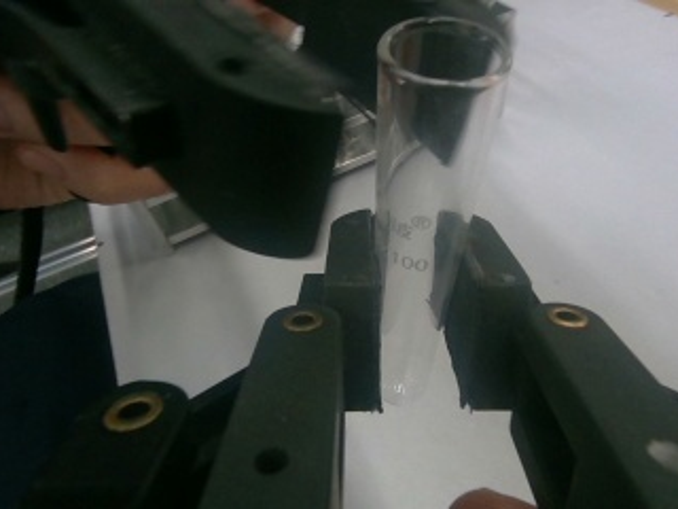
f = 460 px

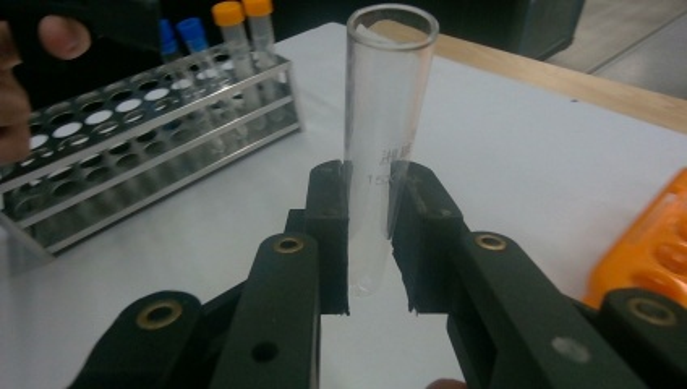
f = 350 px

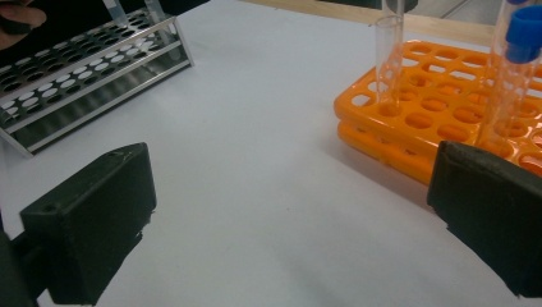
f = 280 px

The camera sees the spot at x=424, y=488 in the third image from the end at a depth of 174 mm.
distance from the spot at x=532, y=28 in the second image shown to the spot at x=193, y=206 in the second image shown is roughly 1637 mm
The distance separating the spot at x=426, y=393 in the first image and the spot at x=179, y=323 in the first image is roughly 131 mm.
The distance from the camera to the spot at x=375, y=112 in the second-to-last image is 67 mm.
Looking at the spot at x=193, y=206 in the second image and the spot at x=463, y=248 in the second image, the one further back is the spot at x=193, y=206 in the second image.
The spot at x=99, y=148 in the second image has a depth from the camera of 250 mm.
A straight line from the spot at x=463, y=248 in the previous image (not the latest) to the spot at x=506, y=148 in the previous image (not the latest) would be 267 mm long.
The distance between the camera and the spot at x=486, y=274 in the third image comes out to 163 mm.
